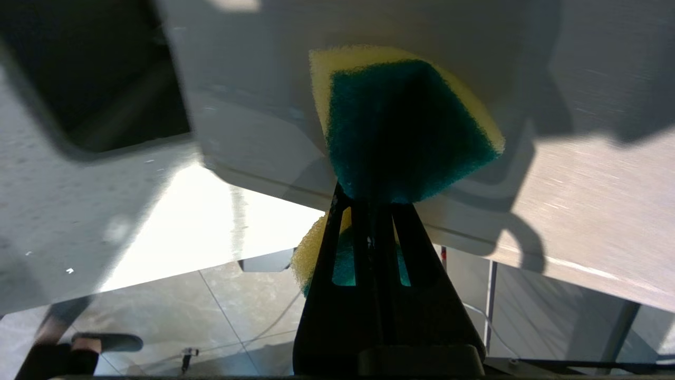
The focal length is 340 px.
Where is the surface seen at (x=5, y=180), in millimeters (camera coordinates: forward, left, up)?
(208, 204, 8)

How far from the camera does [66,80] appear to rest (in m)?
0.21

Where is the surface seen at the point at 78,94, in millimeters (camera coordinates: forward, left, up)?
(211, 162, 62)

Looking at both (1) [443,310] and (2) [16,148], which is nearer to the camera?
(1) [443,310]

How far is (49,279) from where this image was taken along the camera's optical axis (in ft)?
0.80

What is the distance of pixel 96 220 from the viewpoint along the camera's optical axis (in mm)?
227

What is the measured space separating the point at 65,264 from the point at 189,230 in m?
0.09

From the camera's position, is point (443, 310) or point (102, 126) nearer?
point (443, 310)

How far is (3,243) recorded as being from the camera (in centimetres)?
22.8

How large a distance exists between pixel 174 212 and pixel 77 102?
88mm

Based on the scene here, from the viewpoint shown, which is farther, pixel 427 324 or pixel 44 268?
pixel 44 268

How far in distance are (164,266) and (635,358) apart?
58.1 cm

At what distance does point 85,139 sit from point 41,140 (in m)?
0.02

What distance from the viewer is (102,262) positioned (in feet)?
0.80

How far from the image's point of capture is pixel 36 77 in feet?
0.63

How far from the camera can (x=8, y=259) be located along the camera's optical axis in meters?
0.23

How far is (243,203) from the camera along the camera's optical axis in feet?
0.76

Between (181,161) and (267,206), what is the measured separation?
0.201 ft

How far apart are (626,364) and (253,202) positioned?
1.726 ft

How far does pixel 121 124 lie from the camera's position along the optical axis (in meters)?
0.22

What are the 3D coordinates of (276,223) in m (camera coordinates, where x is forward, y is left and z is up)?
(0.243, 0.044, -0.021)
